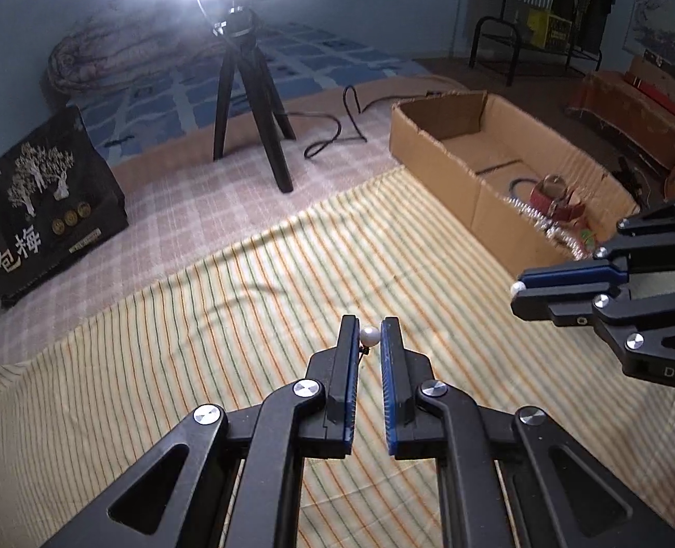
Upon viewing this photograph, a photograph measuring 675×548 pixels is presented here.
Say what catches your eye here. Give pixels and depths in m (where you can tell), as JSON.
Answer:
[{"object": "box", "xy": [475, 213], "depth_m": 0.261}, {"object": "clothes rack", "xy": [517, 47], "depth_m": 1.204}, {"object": "striped cloth", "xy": [209, 332], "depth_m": 0.230}, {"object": "black printed bag", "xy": [33, 207]}, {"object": "white pearl earring", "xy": [368, 335]}, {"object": "black tripod", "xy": [264, 112], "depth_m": 0.292}]

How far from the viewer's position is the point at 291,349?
22.3cm

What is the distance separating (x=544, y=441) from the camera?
0.180 feet

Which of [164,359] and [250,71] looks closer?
[164,359]

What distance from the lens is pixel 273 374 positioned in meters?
0.210

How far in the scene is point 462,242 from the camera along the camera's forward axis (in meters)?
0.275

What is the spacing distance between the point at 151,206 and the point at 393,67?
2.005 ft

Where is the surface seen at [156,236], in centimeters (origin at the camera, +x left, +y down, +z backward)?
(18.9, -3.4, -29.4)

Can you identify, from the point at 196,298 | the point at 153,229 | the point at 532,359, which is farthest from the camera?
the point at 153,229

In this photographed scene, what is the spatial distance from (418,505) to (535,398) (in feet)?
0.368

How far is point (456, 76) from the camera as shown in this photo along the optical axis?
4.717 feet

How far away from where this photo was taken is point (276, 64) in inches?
26.40

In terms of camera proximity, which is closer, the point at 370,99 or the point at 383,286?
the point at 383,286

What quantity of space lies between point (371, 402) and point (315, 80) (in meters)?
0.614

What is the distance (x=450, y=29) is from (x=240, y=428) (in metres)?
2.298

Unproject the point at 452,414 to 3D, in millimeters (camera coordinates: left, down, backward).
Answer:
(-28, 36, -71)

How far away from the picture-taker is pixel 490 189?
0.227 meters

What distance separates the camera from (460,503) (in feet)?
0.150
